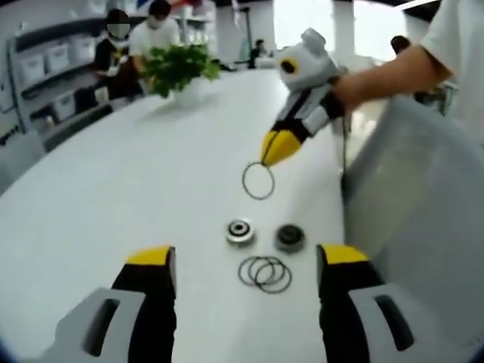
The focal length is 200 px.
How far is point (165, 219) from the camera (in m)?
0.299
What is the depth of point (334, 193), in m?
0.316
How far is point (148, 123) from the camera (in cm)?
73.8
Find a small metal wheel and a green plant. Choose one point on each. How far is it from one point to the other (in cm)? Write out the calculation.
Small metal wheel: at (240, 231), depth: about 25.1 cm
Green plant: at (172, 67), depth: about 71.3 cm
Difference in the image plane: about 53.9 cm
Depth difference = 71.3 - 25.1 = 46.2 cm
Straight-line distance = sqrt(difference in the image plane^2 + depth difference^2) = sqrt(53.9^2 + 46.2^2) = 71.0 cm
